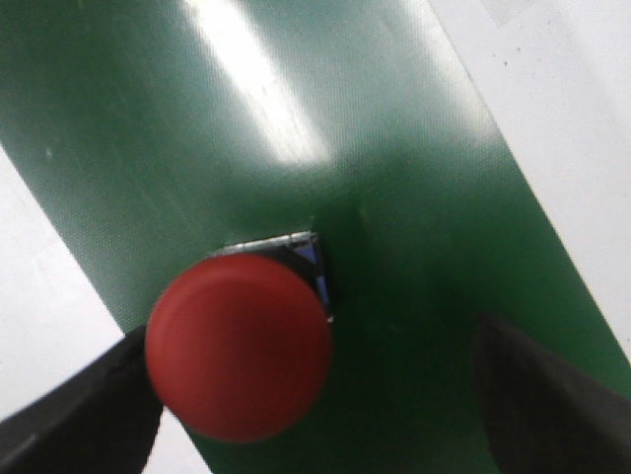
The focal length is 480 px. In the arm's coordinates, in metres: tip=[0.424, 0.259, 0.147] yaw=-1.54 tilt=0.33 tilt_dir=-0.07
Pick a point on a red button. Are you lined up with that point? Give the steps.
Red button: pixel (238, 350)
Spot straight below the gripper: (324, 358)
Gap right in the image ≈ -0.016 m
Gap up in the image ≈ 0.012 m
Image right, in the arm's axes = (cos(yaw), sin(yaw)) = (cos(-1.54), sin(-1.54)) = (0.031, -1.000)
Image up, in the arm's axes = (-sin(yaw), cos(yaw)) = (1.000, 0.031)
Move = gap right × image right + gap up × image up = -0.016 × (0.031, -1.000) + 0.012 × (1.000, 0.031) = (0.012, 0.016) m
New position = tip + move = (0.424, 0.259) + (0.012, 0.016) = (0.436, 0.275) m
Distance to move = √(0.012² + 0.016²) = 0.02000 m
Lined up (within 0.02 m)? 0.02000 ≥ 0.02, so no
